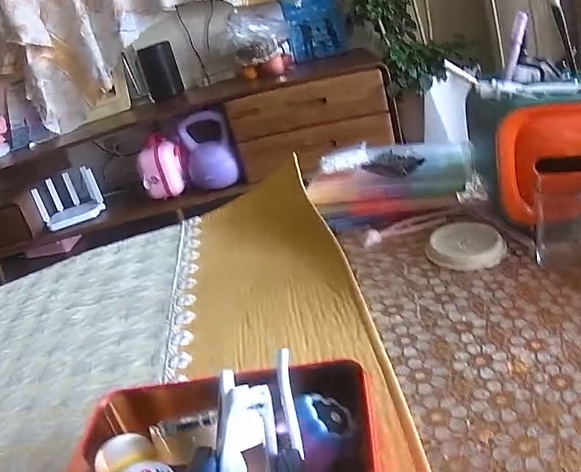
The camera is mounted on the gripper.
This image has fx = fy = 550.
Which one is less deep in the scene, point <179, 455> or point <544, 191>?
Point <179, 455>
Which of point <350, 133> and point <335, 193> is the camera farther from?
Point <350, 133>
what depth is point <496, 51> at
About 163 centimetres
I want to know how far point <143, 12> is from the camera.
About 175 centimetres
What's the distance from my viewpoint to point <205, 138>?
About 181 centimetres
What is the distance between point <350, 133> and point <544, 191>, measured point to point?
About 127 centimetres
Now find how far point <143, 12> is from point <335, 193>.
About 146 centimetres
